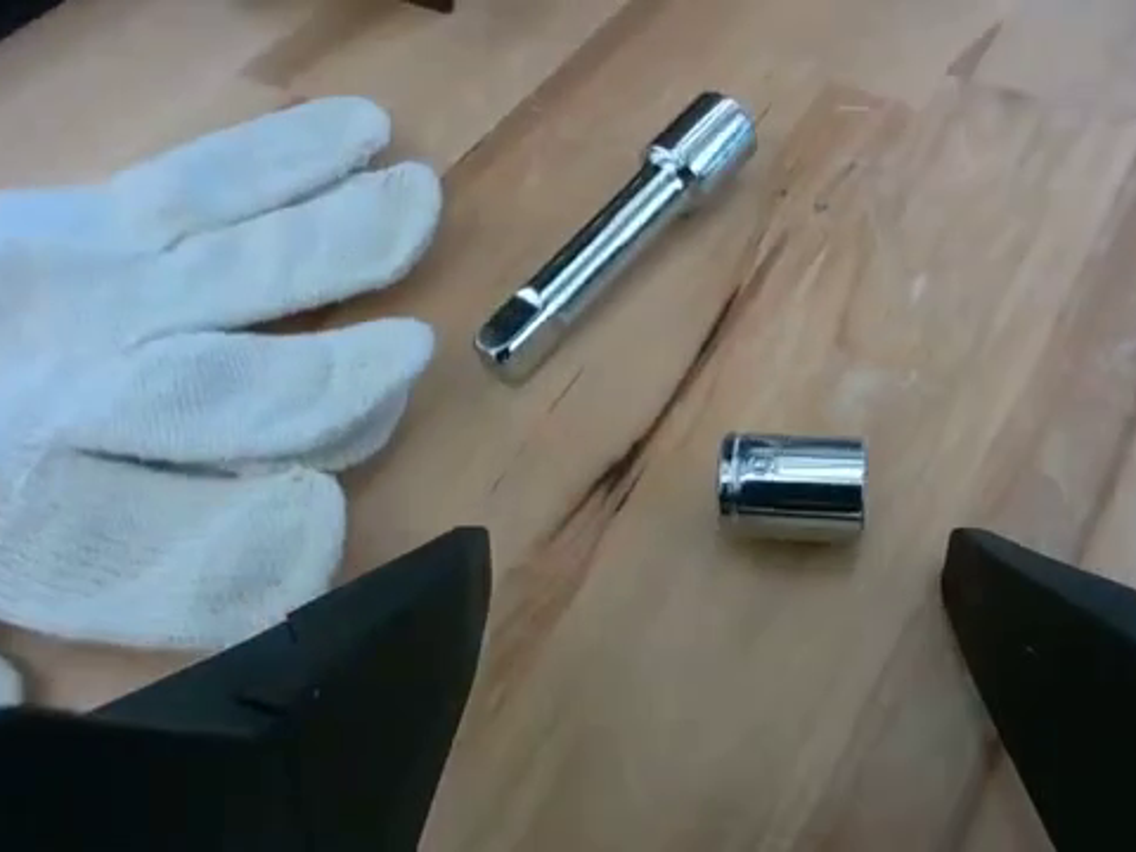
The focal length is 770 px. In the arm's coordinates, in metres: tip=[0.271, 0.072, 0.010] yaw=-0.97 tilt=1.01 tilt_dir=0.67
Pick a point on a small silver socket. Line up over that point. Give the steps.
Small silver socket: at (796, 488)
Spot straight below the gripper: (721, 590)
Offset right in the picture ≈ 0.012 m
Offset up in the picture ≈ 0.009 m
Picture right, in the arm's axes = (cos(yaw), sin(yaw)) = (cos(-0.97), sin(-0.97)) = (0.565, -0.825)
Picture up, in the arm's axes = (-sin(yaw), cos(yaw)) = (0.825, 0.565)
Move = offset right × picture right + offset up × picture up = 0.012 × (0.565, -0.825) + 0.009 × (0.825, 0.565) = (0.014, -0.005) m
Goal = tip + move = (0.271, 0.072) + (0.014, -0.005) = (0.285, 0.067) m
Distance to move = √(0.014² + (-0.005)²) = 0.015 m
Lined up already (within 0.02 m)? 0.015 < 0.02, so yes
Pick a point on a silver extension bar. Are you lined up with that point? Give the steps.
Silver extension bar: at (604, 233)
Spot straight below the gripper: (721, 590)
Offset right in the picture ≈ -0.017 m
Offset up in the picture ≈ 0.067 m
Picture right, in the arm's axes = (cos(yaw), sin(yaw)) = (cos(-0.97), sin(-0.97)) = (0.565, -0.825)
Picture up, in the arm's axes = (-sin(yaw), cos(yaw)) = (0.825, 0.565)
Move = offset right × picture right + offset up × picture up = -0.017 × (0.565, -0.825) + 0.067 × (0.825, 0.565) = (0.046, 0.052) m
Goal = tip + move = (0.271, 0.072) + (0.046, 0.052) = (0.317, 0.124) m
Distance to move = √(0.046² + 0.052²) = 0.069 m
Lined up (within 0.02 m)? 0.069 ≥ 0.02, so no
